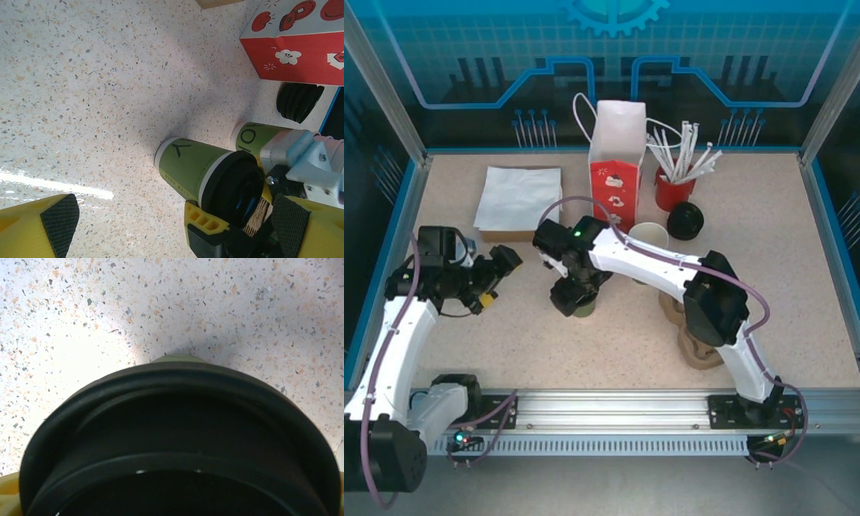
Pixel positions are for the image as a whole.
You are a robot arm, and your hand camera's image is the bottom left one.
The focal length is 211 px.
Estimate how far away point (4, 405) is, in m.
0.172
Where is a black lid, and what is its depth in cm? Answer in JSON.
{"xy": [177, 435], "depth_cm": 4.6}
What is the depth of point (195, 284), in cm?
13.9
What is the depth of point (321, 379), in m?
0.158
